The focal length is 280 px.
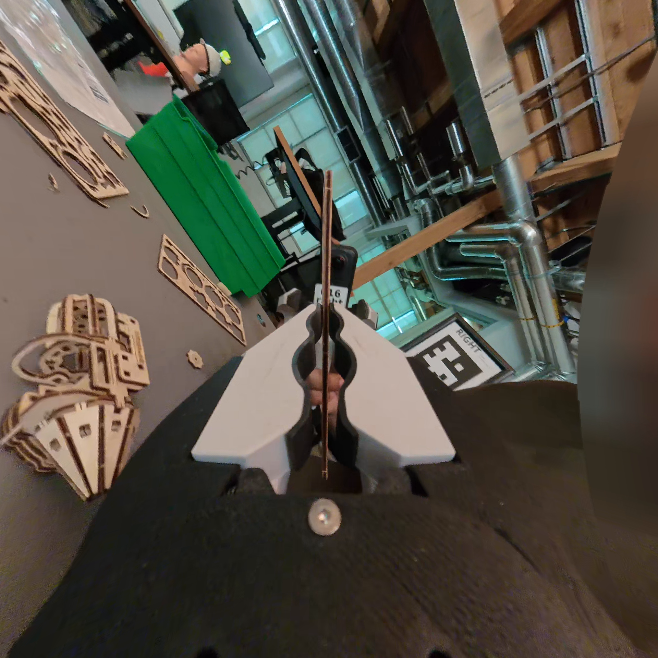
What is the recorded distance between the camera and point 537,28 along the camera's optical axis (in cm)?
224.1

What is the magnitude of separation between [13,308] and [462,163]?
3317 mm

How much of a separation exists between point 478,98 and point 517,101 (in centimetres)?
30.0

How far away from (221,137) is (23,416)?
3.507 metres

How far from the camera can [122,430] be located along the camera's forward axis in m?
0.118

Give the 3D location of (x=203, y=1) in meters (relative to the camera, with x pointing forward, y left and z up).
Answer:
(4.367, 1.982, 5.180)

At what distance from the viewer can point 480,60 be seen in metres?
2.033

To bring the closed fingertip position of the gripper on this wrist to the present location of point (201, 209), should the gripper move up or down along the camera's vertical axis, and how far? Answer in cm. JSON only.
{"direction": "up", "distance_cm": 17.5}

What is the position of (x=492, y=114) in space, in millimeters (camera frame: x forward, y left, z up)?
(2143, -1270, 1661)

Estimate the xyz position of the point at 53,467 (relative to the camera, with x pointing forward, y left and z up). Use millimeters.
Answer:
(119, 118, -60)

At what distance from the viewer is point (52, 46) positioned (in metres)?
0.352

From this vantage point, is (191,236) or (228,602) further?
(191,236)

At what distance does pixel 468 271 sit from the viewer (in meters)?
3.622

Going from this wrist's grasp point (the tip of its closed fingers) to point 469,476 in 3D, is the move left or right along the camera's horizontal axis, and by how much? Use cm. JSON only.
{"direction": "right", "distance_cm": 3.1}

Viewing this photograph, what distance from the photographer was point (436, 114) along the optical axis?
3485 mm

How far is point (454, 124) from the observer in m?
2.519

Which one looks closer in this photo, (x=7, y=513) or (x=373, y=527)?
(x=373, y=527)

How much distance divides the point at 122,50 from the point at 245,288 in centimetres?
321.4

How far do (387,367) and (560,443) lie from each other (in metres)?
0.275

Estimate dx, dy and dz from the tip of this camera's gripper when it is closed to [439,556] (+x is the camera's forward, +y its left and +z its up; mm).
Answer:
(-107, -18, -52)

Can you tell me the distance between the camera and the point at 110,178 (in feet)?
1.018

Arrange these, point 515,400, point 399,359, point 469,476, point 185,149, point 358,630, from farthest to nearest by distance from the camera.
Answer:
1. point 185,149
2. point 515,400
3. point 399,359
4. point 469,476
5. point 358,630

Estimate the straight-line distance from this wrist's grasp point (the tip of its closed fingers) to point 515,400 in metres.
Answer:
0.298

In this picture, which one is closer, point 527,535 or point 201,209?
point 527,535

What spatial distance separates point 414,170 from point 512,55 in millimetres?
1854

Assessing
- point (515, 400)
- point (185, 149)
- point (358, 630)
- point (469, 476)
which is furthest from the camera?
point (185, 149)

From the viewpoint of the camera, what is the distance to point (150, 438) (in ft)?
0.223
